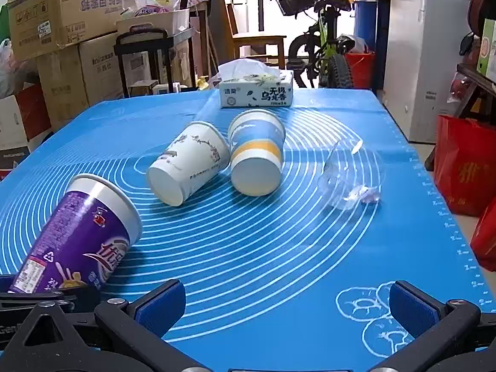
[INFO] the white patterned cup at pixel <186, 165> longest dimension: 95 mm
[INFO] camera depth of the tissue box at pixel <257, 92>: 539 mm
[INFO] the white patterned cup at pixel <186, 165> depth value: 297 mm
